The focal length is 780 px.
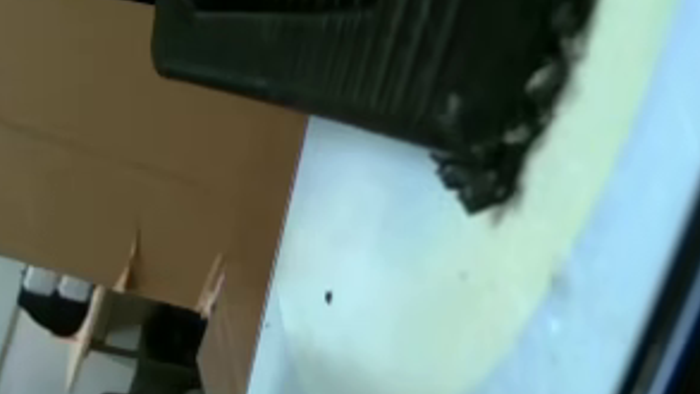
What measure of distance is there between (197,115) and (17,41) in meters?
0.210

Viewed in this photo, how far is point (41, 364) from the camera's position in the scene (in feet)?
11.446

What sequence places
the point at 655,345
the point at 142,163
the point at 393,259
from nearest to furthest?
the point at 655,345 → the point at 393,259 → the point at 142,163

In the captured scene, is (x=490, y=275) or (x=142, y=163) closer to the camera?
(x=490, y=275)

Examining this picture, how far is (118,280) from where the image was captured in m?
0.906

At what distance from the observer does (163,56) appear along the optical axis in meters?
0.103

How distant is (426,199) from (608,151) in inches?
0.92

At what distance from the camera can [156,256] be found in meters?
0.915

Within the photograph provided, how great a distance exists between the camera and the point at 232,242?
935 mm

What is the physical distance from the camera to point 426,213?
64 mm

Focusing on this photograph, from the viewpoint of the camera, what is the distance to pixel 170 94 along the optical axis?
87.6cm

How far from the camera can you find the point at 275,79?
7.9 cm

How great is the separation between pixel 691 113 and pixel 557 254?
1.2 centimetres

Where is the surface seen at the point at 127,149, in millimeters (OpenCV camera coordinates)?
(-254, -55, 875)

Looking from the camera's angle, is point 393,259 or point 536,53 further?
point 393,259

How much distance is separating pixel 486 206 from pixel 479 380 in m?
0.012

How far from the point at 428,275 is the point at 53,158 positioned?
2.811 feet

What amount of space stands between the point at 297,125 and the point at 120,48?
22.2 cm

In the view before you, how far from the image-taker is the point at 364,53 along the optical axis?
0.203 feet

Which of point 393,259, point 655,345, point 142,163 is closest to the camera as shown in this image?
point 655,345

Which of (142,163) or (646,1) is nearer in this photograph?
(646,1)

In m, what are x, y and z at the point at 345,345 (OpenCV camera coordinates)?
(-0.001, 0.015, 0.079)

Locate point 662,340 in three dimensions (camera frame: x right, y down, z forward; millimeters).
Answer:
(15, 7, 38)
